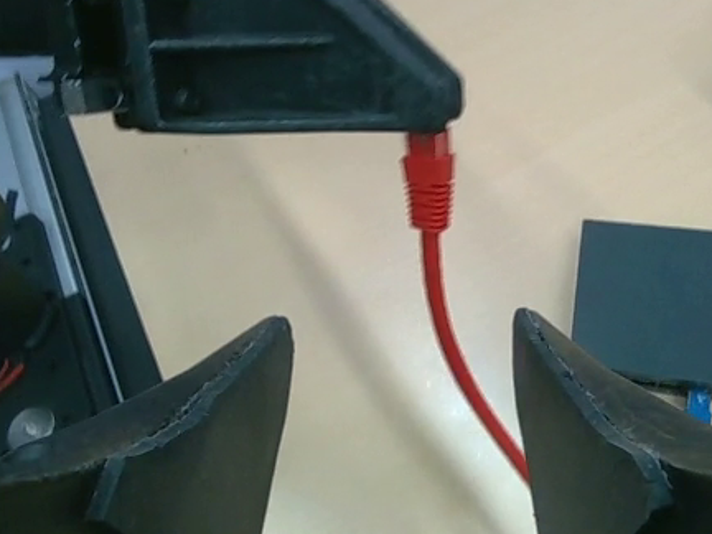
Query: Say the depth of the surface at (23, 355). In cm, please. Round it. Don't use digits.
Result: forty-five centimetres
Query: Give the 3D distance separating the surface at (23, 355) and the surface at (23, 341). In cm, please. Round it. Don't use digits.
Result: one centimetre
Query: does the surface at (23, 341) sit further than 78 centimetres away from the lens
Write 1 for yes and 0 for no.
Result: 0
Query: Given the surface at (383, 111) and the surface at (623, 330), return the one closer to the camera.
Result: the surface at (383, 111)
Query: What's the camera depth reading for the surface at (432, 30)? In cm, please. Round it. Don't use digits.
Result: fifty-six centimetres
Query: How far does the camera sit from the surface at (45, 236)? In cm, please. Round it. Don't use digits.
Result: fifty-one centimetres
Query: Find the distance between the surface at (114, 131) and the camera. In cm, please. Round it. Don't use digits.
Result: fifty-eight centimetres
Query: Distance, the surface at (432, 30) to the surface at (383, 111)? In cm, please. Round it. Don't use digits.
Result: forty-two centimetres
